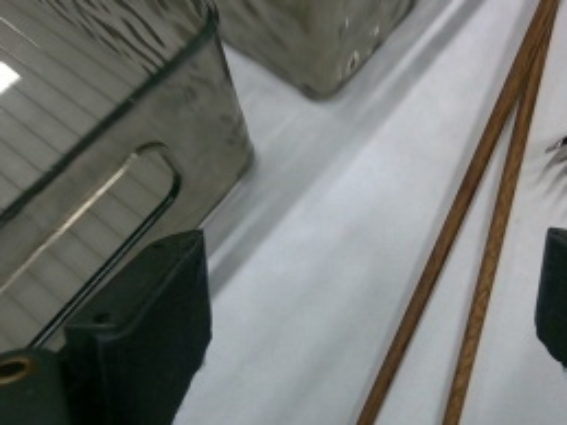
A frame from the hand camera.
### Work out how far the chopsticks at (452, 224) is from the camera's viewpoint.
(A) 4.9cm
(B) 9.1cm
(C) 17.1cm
(C) 17.1cm

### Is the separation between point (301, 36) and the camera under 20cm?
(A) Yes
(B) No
(A) Yes

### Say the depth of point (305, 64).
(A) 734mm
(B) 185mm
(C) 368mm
(B) 185mm

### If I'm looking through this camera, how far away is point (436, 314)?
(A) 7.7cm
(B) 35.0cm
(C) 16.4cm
(C) 16.4cm

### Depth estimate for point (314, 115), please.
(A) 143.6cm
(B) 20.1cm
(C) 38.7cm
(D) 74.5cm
(B) 20.1cm

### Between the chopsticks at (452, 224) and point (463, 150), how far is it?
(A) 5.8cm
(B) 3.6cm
(B) 3.6cm

